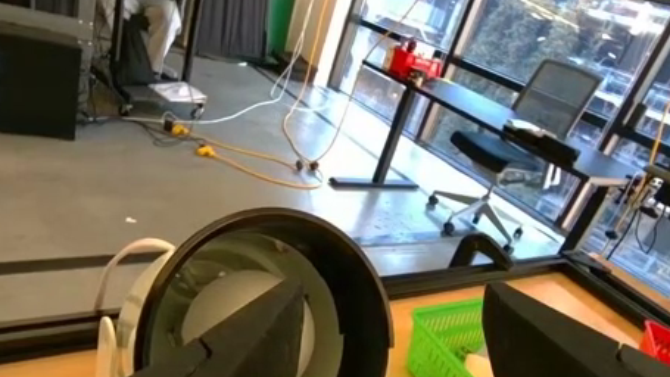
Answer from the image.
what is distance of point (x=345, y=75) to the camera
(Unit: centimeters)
509.2
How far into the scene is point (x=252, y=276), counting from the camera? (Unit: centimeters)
21.0
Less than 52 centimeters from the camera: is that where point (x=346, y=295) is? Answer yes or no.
Yes.
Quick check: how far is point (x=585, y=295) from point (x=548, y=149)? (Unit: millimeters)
1367
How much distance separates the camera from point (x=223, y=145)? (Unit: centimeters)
300.9
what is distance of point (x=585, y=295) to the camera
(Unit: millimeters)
661
